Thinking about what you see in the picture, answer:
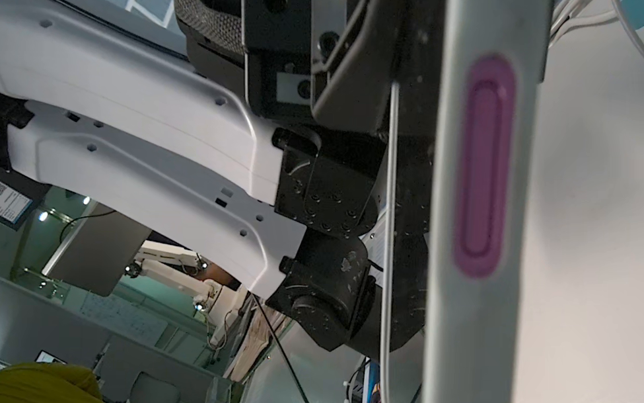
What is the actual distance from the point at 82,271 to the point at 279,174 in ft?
2.50

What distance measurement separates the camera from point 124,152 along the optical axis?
0.34 metres

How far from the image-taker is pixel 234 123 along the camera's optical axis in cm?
29.0

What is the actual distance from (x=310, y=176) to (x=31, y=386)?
2.29m

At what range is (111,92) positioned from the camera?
0.999ft

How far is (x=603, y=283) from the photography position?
25.4 cm

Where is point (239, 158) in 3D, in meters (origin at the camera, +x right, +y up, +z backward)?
(-0.049, 0.023, -0.304)

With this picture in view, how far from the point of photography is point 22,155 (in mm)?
349

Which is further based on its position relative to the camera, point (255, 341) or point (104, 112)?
point (255, 341)

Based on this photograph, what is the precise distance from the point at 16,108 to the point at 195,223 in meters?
0.12

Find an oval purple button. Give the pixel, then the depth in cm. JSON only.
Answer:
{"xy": [484, 171], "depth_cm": 5.1}

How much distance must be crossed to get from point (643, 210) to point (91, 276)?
3.089ft

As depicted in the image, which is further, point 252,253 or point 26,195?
point 26,195

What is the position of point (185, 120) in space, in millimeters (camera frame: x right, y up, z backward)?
(-80, 43, -303)

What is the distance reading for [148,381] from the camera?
219.5 centimetres

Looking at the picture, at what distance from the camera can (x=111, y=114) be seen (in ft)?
1.03

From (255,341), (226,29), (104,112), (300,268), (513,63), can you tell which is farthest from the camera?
(255,341)

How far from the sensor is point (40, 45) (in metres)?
0.29
